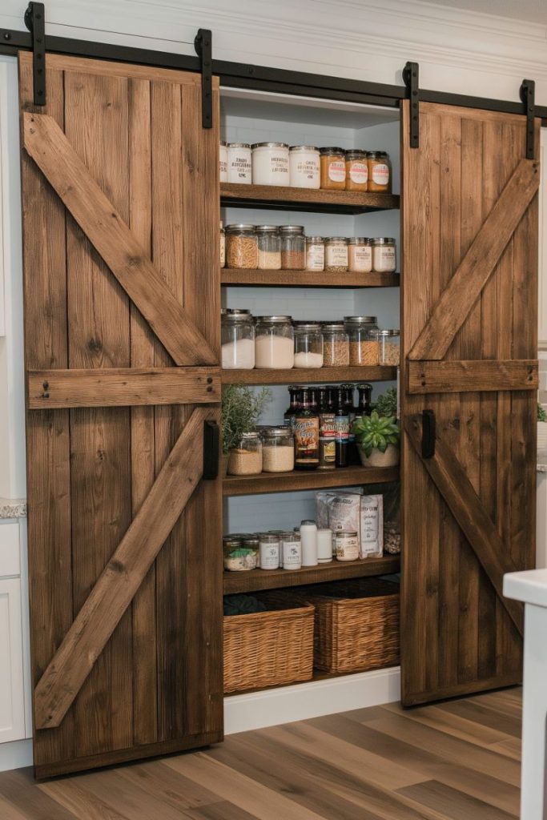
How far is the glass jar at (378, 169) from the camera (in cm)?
407.0
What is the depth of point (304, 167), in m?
3.922
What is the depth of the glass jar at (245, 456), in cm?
383.2
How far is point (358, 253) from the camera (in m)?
4.070
